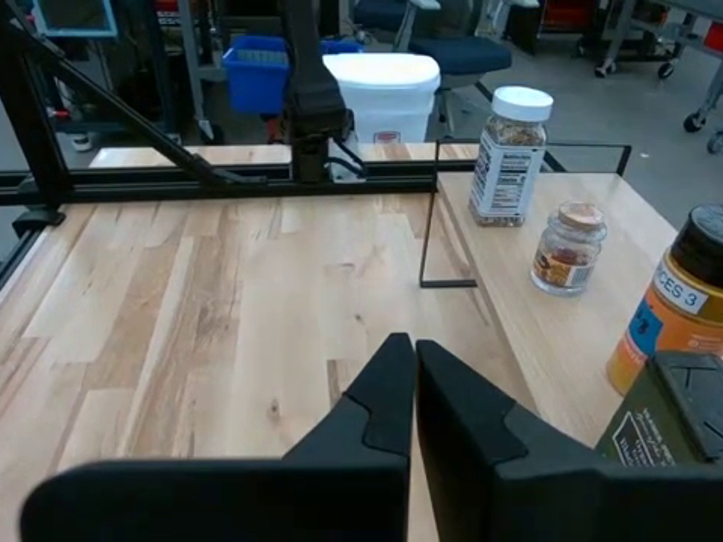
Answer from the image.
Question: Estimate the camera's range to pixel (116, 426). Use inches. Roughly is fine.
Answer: 17in.

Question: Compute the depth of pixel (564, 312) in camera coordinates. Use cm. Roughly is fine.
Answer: 34cm.

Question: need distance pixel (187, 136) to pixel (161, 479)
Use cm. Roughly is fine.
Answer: 291cm.

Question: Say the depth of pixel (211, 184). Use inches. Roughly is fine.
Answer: 29in.

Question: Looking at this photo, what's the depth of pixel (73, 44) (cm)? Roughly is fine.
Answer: 233cm.

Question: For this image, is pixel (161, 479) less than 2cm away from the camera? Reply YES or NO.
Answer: NO.

